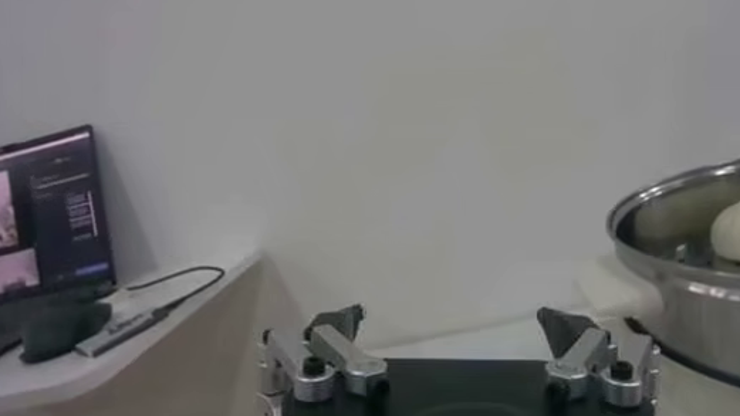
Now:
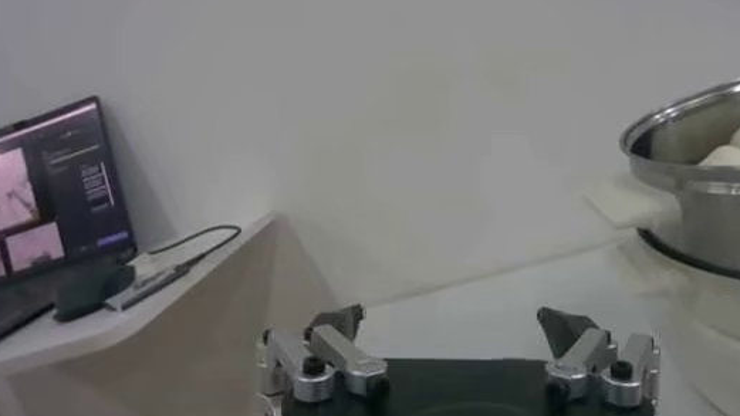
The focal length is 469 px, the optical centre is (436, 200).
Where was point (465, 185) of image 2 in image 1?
[453, 238]
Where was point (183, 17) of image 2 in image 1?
[185, 55]
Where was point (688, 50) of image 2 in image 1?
[676, 122]
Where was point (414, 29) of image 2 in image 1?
[412, 83]
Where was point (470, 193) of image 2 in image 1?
[458, 246]
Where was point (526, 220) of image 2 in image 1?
[511, 277]
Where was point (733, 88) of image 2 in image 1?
[716, 171]
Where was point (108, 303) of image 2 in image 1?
[79, 347]
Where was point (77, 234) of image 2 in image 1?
[55, 263]
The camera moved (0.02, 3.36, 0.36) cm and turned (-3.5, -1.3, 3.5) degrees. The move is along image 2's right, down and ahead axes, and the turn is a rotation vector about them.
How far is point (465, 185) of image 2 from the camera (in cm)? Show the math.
Same point in image 1: (453, 238)
Lens distortion: small
With the camera's turn undone = (453, 238) rotated by (3.5, 1.3, -3.5) degrees = (465, 208)
Shift in y = 208 - 185 = 23 px
Pixels from centre = 208 - 200 = 8 px
Depth = (focal length * move down - pixels from centre * move ahead) / shift = (469 * 3.36 - 8 * 0.36) / 23 = (1575.84 - 2.88) / 23 = 1572.96 / 23 = 68.4 cm
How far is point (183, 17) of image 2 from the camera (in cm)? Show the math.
Same point in image 1: (185, 55)
Lens distortion: small
With the camera's turn undone = (185, 55) rotated by (3.5, 1.3, -3.5) degrees = (184, 41)
Shift in y = 41 - 17 = 24 px
Pixels from centre = 41 - 200 = -159 px
Depth = (focal length * move down - pixels from centre * move ahead) / shift = (469 * 3.36 - (-159) * 0.36) / 24 = (1575.84 - (-57.24)) / 24 = 1633.08 / 24 = 68.0 cm
